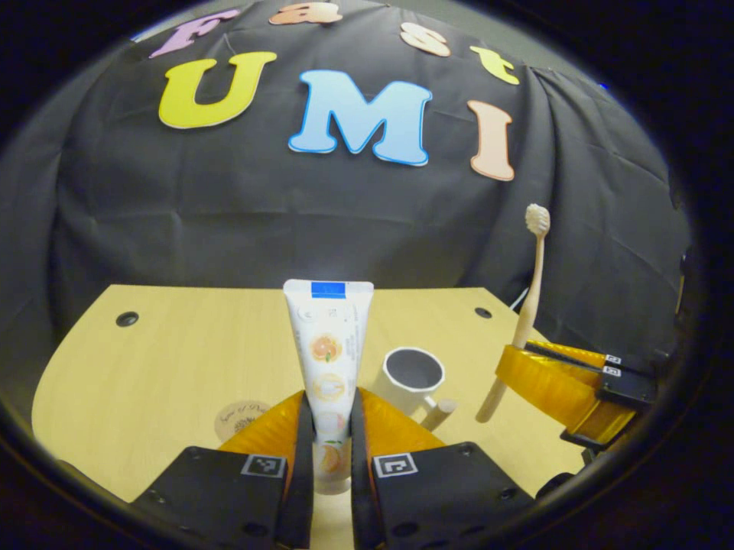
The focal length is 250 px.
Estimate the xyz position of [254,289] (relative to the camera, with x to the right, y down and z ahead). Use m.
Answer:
(-0.285, 0.042, 0.573)

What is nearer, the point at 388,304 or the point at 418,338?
the point at 418,338

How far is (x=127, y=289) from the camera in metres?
0.424

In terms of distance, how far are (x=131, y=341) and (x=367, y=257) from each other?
662 millimetres

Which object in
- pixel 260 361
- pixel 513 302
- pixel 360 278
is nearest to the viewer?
pixel 260 361

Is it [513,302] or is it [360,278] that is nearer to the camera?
[360,278]

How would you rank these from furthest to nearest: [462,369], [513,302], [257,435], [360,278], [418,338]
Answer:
[513,302] > [360,278] > [418,338] > [462,369] > [257,435]

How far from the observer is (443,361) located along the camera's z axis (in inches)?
17.98

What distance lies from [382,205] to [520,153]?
1.944 ft

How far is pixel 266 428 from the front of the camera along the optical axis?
84mm

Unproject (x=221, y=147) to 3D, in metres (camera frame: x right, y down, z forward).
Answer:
(-0.371, -0.395, 0.485)

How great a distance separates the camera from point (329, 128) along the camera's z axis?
1.780ft

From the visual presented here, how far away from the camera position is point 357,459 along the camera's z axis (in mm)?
71

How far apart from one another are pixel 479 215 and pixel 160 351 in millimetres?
939

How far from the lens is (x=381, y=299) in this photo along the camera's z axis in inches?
25.82

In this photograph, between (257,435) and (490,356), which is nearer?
(257,435)

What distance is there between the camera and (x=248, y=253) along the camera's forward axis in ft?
2.100

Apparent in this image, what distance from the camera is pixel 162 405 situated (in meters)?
0.213

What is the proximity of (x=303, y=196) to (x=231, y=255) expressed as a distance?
0.935 ft

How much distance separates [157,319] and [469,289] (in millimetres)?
939

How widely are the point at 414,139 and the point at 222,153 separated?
1.762 feet

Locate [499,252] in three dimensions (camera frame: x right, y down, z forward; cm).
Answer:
(50.3, -9.8, 82.7)

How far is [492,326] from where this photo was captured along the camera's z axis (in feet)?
2.024
